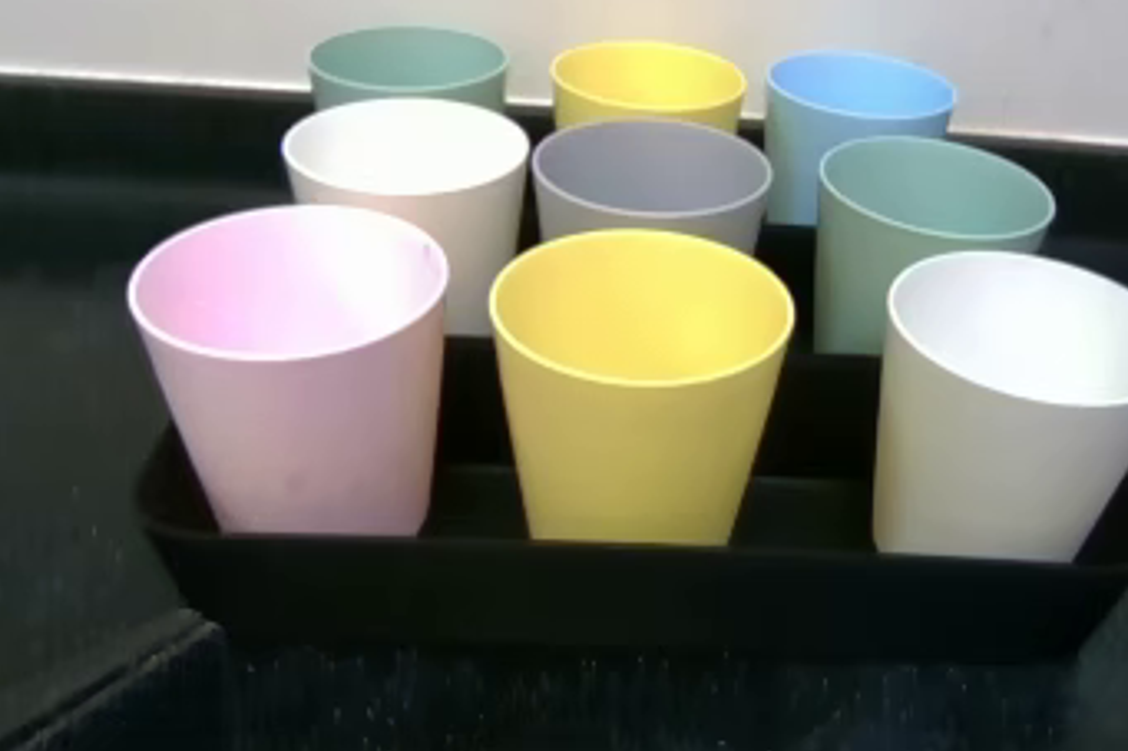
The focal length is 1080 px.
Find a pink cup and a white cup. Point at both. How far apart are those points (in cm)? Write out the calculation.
Pink cup: at (292, 362), depth ≈ 23.7 cm
White cup: at (1017, 401), depth ≈ 24.3 cm
Gap across the image ≈ 16.2 cm
Depth gap = 24.3 − 23.7 = 0.6 cm
Total distance = √(gap across the image² + depth gap²) = √(16.2² + 0.6²) = 16.2 cm
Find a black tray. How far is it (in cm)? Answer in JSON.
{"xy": [643, 593], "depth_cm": 26.8}
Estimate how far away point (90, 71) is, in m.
0.479
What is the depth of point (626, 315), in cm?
29.6
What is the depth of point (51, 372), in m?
0.374
